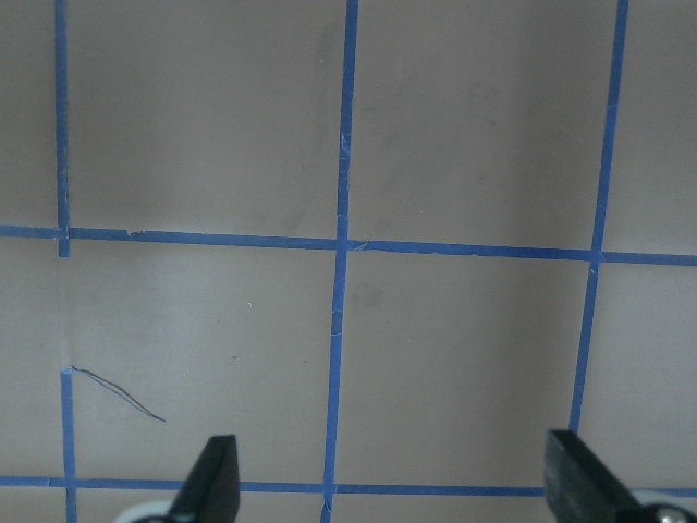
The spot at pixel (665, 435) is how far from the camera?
Approximately 50.5 centimetres.
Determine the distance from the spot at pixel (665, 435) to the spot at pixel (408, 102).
Approximately 41.5 centimetres.
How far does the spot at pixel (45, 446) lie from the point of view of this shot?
Approximately 47.4 centimetres.
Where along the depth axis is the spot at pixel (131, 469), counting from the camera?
Approximately 48.2 centimetres.
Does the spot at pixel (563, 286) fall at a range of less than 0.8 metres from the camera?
Yes.
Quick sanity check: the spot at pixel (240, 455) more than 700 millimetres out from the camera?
No.
